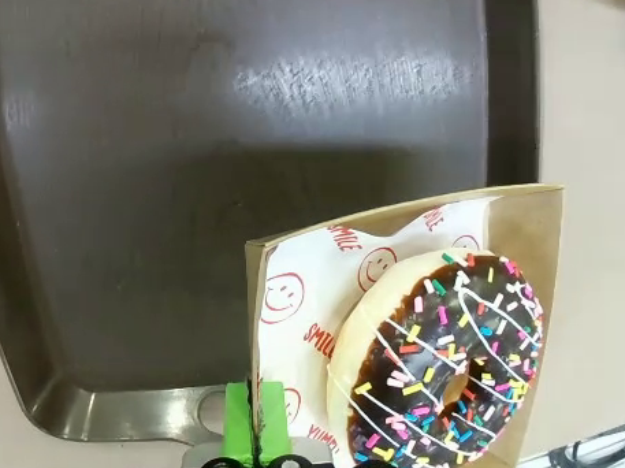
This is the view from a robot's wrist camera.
Along the camera's viewing axis, the point at (297, 190) is 246mm out.
The z-distance from the camera to the point at (606, 397) is 347mm.
The camera is separated from the cardboard box near (529, 210) by 186mm.
Between the point at (384, 28) and the point at (473, 353), the one lying at greater depth is the point at (384, 28).
